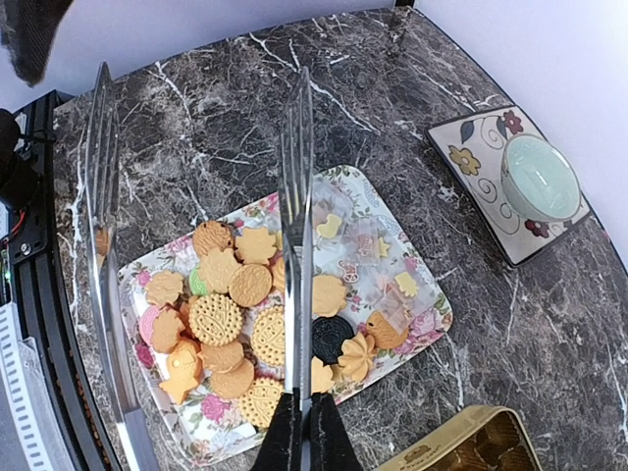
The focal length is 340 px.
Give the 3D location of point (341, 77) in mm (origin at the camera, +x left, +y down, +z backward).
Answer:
(-54, -233, -453)

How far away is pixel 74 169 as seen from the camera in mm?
373

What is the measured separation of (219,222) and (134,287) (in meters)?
0.114

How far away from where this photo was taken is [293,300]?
0.325ft

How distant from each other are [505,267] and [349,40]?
1.388 feet

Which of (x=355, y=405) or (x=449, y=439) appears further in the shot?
(x=355, y=405)

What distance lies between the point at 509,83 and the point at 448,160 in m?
0.275

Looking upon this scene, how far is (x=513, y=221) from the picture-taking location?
36.4 cm

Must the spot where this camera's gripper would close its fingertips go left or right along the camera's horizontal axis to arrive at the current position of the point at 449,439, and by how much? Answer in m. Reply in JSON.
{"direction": "right", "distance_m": 0.128}

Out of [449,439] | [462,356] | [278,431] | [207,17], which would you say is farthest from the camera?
[207,17]

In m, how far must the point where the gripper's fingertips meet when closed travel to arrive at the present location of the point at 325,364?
0.205

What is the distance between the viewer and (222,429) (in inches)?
10.64

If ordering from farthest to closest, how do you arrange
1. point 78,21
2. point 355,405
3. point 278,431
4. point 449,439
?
point 78,21, point 355,405, point 449,439, point 278,431

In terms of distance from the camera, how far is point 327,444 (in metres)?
0.066

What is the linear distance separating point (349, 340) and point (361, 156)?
222mm

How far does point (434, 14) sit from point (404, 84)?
282 millimetres

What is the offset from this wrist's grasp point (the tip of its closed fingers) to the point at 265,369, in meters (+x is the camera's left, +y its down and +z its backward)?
(0.037, 0.072, -0.201)

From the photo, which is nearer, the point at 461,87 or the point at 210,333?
the point at 210,333

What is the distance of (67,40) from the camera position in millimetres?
375

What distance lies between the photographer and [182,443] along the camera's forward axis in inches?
9.89

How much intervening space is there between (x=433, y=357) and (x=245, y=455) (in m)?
0.207

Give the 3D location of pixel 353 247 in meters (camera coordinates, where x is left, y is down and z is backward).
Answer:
(-0.050, 0.012, -0.340)

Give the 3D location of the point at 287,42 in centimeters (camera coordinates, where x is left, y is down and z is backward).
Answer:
(2.9, -31.3, -48.2)

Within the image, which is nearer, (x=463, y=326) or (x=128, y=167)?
(x=463, y=326)

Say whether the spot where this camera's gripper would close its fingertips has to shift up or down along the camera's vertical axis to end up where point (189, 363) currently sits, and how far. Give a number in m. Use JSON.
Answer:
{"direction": "down", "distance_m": 0.062}

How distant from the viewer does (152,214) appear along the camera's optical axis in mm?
353

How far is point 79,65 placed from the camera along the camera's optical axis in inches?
16.70
